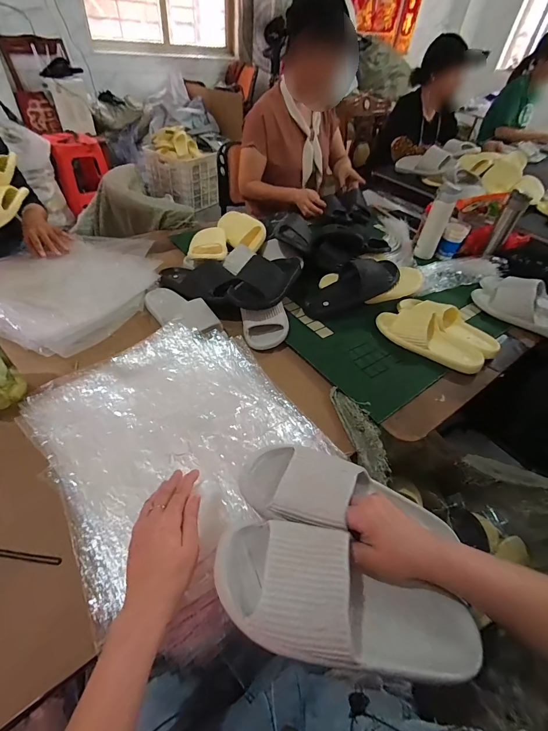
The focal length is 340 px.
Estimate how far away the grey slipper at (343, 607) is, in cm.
34.5
